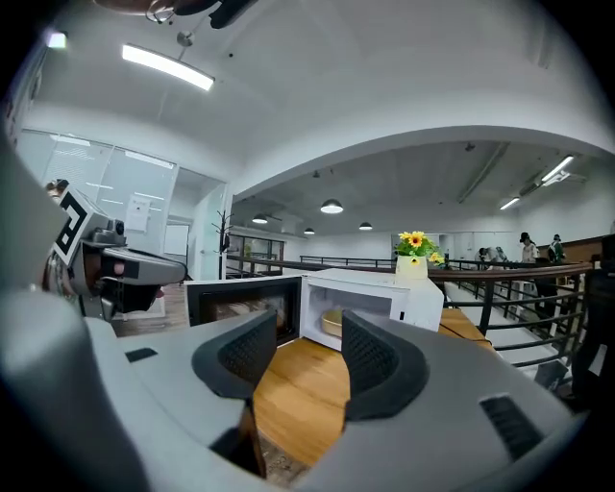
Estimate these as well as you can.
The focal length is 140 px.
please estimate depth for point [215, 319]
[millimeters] 292 millimeters or so.
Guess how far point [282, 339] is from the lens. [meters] It's roughly 0.432 meters from the lens.
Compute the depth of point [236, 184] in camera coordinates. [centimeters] It's roughly 241.1 centimeters from the lens.
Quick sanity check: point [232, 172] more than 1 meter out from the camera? yes
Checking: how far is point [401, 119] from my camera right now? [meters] Somewhere near 0.906 meters.
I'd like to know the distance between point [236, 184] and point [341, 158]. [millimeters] Approximately 1972 millimeters.
